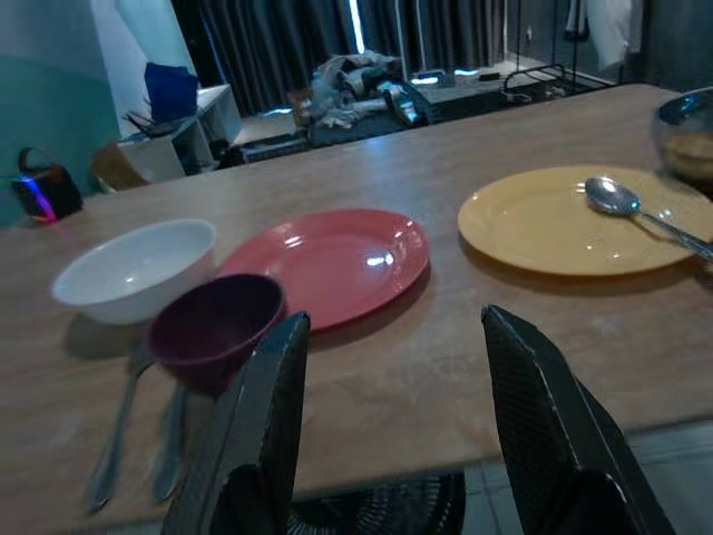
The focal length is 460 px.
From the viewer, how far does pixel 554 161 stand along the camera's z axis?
1.874ft

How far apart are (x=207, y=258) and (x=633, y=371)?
1.136 ft

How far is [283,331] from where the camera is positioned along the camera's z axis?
0.095 m

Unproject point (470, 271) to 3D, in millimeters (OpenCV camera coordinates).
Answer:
(96, 4, 394)

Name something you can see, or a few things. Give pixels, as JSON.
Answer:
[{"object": "maroon bowl", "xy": [214, 330]}]

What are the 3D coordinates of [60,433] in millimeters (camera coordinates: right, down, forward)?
(-210, 117, 323)

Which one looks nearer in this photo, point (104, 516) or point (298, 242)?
point (104, 516)

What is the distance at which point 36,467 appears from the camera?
0.299 m

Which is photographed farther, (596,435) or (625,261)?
(625,261)

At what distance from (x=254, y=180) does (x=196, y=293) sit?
45.3 cm

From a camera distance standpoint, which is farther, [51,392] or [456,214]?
[456,214]

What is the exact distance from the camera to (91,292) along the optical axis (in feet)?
1.498

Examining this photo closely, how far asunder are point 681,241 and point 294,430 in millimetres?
385

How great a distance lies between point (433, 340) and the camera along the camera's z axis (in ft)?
1.080

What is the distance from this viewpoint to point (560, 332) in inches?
12.23

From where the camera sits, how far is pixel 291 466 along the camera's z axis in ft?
0.269

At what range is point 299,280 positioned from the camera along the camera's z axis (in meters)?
0.434

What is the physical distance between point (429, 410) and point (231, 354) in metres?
0.125
